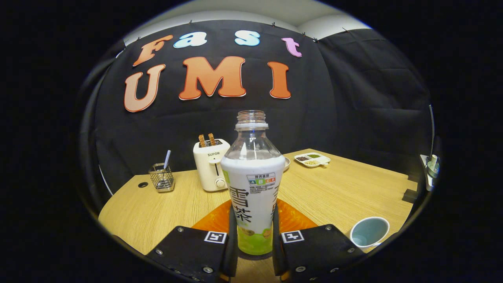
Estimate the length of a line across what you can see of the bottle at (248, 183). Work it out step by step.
Actual size ≈ 4.1 cm
Opposite edges: (225, 180), (278, 188)
Apparent size = √((278 − 225)² + (188 − 180)²) = 54 px
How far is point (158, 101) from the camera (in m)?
0.454
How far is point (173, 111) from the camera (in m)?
0.497
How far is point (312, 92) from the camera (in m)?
0.831
